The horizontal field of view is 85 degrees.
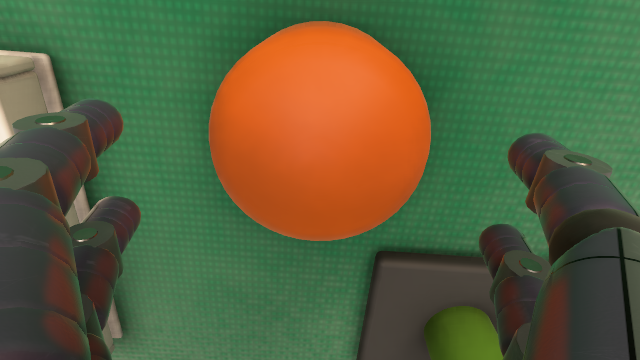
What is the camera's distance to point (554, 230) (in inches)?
3.57

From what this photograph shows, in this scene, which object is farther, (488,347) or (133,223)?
(488,347)

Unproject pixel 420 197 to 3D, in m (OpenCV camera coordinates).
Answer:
(0.077, 0.013, 0.269)

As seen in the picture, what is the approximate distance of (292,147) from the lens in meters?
0.162

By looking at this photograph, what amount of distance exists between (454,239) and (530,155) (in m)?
0.169

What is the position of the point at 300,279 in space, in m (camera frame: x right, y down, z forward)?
(-0.017, 0.087, 0.307)

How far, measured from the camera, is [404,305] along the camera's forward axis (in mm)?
295

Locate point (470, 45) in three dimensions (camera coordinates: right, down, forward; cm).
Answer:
(9.3, -8.4, 21.9)

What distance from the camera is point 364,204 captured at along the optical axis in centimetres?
18.3

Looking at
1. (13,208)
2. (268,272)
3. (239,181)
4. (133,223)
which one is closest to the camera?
(13,208)

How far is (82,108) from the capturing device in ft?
0.410

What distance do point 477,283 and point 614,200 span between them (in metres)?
0.215

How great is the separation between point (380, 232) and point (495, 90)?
132 mm

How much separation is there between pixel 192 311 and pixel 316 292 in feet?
0.387

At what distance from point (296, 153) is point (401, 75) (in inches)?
2.42

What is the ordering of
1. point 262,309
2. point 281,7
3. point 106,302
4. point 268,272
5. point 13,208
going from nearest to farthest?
point 13,208 < point 106,302 < point 281,7 < point 268,272 < point 262,309

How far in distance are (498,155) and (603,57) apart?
0.084 m

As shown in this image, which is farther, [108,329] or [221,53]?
[108,329]

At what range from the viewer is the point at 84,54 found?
0.734ft

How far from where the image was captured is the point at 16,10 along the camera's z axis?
213mm

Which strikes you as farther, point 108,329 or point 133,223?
point 108,329

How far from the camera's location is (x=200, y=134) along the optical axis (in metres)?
0.247

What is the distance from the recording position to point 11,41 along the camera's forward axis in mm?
221
